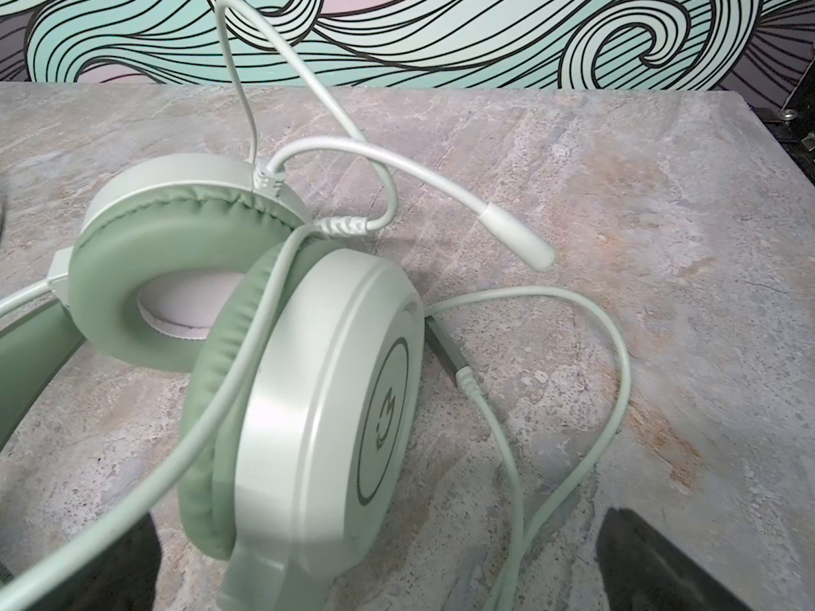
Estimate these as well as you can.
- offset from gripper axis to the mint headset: left 6.6 centimeters and up 1.0 centimeters
